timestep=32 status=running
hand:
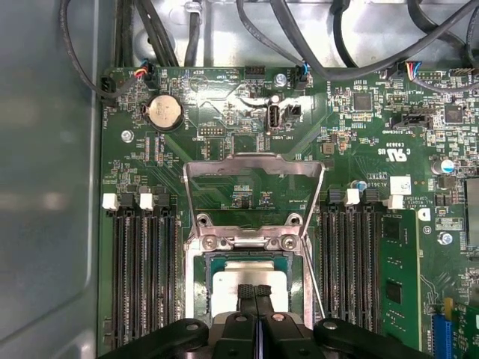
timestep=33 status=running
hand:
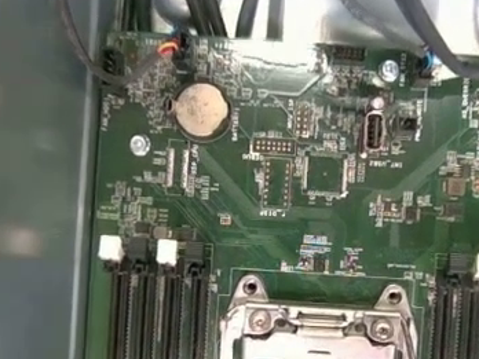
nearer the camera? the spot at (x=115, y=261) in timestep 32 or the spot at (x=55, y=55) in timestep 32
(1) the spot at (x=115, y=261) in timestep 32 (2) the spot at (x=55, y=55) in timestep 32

(2) the spot at (x=55, y=55) in timestep 32

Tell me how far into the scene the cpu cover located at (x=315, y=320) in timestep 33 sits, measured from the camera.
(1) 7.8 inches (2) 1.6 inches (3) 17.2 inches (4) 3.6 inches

(1) 7.8 inches

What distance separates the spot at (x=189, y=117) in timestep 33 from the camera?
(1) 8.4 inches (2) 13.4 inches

(1) 8.4 inches

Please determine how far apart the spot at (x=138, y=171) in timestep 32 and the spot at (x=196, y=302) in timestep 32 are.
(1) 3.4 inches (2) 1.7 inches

(1) 3.4 inches

